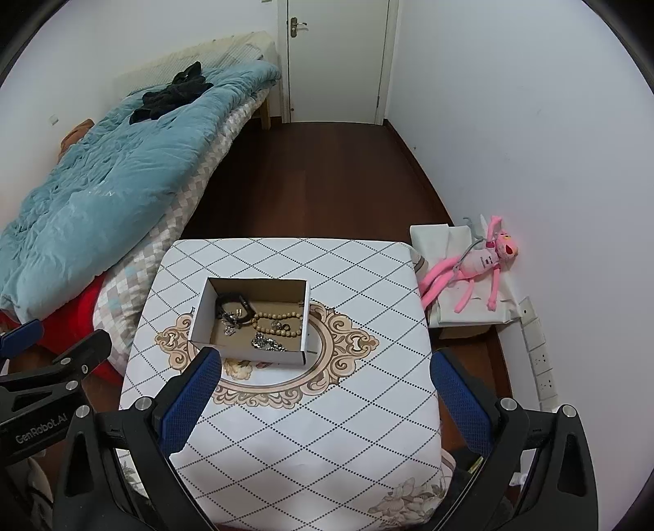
### distance from camera to the small open cardboard box at [249, 354]?
36.0 cm

### Work out which of the pink plush toy at [478, 261] and the white patterned table at [327, 440] is closer to the camera.
The white patterned table

### What depth would a depth sensor at the camera report for pixel [268, 344]?
40.7 cm

